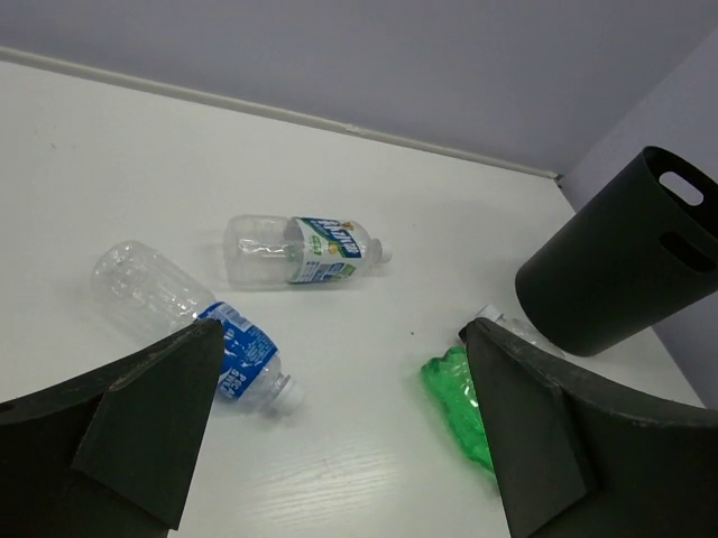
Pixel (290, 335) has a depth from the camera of 463 millimetres.
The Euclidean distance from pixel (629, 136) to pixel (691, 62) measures 153 millimetres.
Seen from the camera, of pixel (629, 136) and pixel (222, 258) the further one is pixel (629, 136).
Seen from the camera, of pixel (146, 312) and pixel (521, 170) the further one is pixel (521, 170).
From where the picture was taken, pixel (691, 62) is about 809 millimetres away.
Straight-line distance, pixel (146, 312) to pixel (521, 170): 810 millimetres.
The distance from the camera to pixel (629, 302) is 545 millimetres.
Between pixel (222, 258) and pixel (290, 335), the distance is 116 millimetres.
